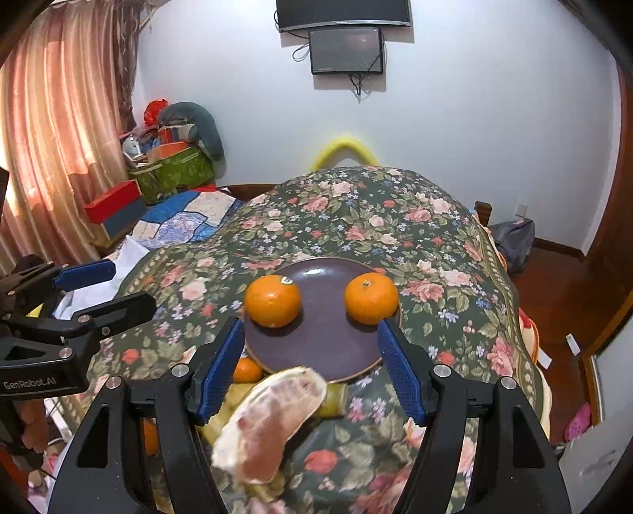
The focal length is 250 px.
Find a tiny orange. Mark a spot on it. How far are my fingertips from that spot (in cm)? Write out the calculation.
Where the fingertips would meet: pixel (311, 329), depth ≈ 12.9 cm
Tiny orange: pixel (372, 293), depth ≈ 25.8 cm
Ahead = object depth − fingertip depth = 25.8 − 12.9 = 12.9 cm
Right of the fingertips ≈ 6.7 cm
Down from the fingertips ≈ -0.3 cm
Straight-line distance = √(ahead² + right² + down²) = √(12.9² + 6.7² + (-0.3)²) = 14.5 cm
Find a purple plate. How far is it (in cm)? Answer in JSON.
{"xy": [326, 341], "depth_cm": 27.0}
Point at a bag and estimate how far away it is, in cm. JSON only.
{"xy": [513, 238], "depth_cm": 99.3}
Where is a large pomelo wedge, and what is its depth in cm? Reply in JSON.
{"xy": [249, 445], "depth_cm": 13.6}
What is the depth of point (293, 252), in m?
0.487
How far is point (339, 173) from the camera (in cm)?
64.2
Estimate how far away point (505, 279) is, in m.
0.364
